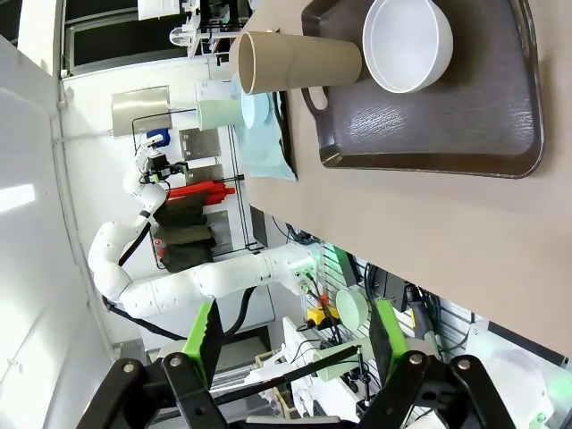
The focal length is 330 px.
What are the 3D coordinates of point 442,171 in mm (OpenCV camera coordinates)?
(195, -63, 351)

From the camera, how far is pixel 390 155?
46.6 cm

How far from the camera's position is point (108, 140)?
12.323 ft

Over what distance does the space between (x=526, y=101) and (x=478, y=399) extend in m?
0.277

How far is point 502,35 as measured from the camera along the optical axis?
21.8cm

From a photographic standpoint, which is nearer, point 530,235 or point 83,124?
point 530,235

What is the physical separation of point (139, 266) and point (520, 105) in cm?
432.1

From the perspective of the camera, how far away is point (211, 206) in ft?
13.428

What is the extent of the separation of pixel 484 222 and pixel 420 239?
0.136 m

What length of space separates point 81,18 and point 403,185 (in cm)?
514.8

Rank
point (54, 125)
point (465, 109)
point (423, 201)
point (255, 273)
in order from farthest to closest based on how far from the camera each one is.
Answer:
point (54, 125) > point (255, 273) > point (423, 201) > point (465, 109)

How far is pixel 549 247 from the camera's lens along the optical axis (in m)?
0.237

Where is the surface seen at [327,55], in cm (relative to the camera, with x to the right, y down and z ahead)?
(6.7, -23.3, 40.7)

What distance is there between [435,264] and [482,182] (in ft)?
0.510

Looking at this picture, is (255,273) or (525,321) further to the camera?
(255,273)

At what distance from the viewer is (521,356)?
1.174 feet

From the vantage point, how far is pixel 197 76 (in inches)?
152.93

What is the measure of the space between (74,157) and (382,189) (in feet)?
14.250

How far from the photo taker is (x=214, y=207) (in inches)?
161.53

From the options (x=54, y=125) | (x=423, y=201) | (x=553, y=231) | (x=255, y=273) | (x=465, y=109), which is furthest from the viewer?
(x=54, y=125)

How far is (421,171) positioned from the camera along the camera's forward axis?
390 millimetres

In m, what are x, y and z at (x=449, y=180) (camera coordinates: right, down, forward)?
(0.212, -0.055, 0.366)

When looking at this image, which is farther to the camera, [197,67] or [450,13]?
[197,67]
